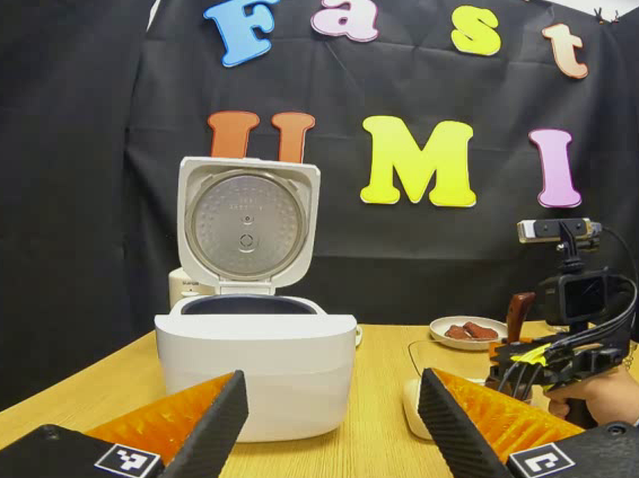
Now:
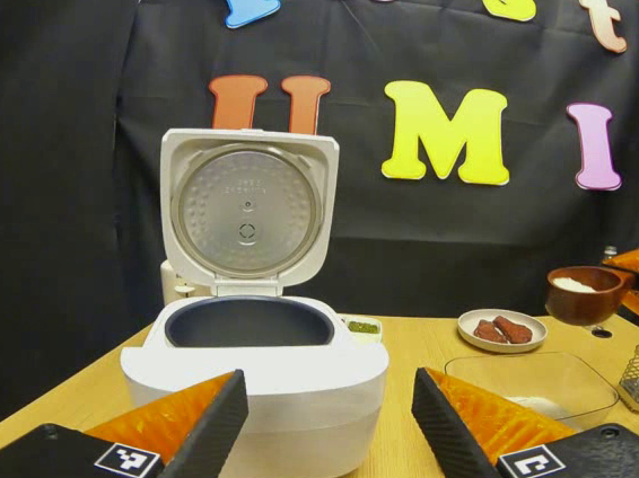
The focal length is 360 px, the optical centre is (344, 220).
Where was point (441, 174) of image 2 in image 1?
[414, 198]
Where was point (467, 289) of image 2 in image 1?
[439, 299]
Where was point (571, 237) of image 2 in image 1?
[535, 251]
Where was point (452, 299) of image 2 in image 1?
[424, 308]
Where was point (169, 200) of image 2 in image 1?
[184, 213]
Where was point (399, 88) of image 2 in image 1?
[375, 122]
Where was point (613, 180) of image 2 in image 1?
[574, 198]
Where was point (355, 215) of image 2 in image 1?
[337, 237]
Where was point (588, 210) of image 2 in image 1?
[550, 226]
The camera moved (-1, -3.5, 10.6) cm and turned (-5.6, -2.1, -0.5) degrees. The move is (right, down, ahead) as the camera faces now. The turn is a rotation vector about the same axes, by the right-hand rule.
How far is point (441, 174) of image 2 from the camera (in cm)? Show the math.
In image 1: (414, 198)
Lens distortion: too large to triangulate
Estimated depth ≈ 83.7 cm
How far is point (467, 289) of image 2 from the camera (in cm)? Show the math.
In image 1: (439, 299)
Lens distortion: too large to triangulate
Estimated depth ≈ 85.2 cm
